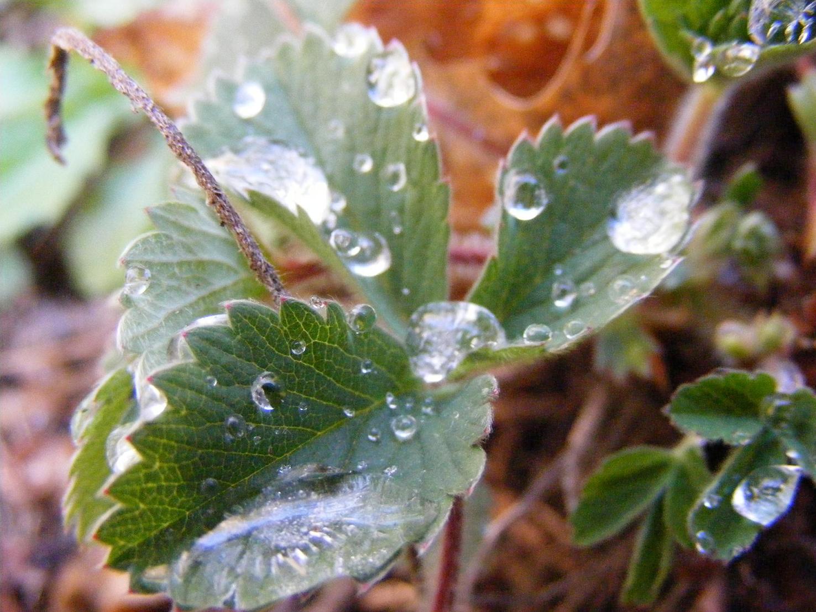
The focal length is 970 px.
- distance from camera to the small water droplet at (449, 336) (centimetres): 7
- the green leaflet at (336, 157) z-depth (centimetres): 7
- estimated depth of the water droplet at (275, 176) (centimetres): 7
